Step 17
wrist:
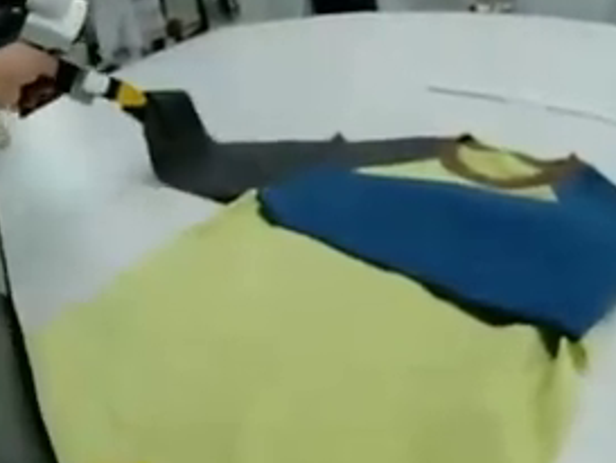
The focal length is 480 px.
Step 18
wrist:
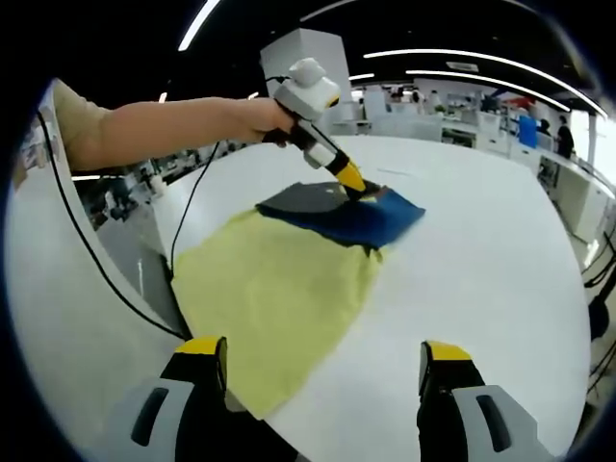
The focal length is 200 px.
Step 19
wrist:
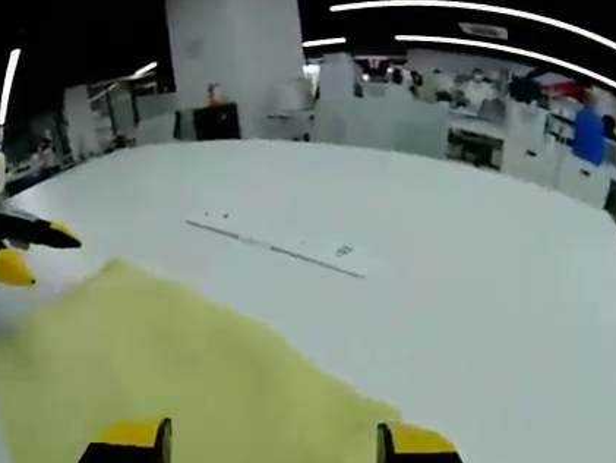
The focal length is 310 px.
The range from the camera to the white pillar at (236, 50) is 2.504m.
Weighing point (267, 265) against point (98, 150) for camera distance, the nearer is point (267, 265).
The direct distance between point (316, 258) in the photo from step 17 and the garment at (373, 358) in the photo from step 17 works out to 0.108m.
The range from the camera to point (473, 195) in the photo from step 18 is 0.339m.
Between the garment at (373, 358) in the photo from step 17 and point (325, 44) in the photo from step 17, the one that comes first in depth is the garment at (373, 358) in the photo from step 17.
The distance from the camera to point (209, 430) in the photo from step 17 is 0.240m.
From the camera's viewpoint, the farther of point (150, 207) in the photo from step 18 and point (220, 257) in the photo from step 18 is point (150, 207) in the photo from step 18.
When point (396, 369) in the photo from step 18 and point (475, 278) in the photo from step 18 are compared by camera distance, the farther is point (475, 278) in the photo from step 18.
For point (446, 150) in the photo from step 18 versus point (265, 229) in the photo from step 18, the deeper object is point (446, 150) in the photo from step 18.
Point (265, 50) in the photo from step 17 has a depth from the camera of 1.144m.
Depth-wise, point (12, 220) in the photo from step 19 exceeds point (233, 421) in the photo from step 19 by 0.070m.
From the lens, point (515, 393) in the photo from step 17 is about 0.204m away.
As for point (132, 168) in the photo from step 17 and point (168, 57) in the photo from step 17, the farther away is point (168, 57) in the photo from step 17.
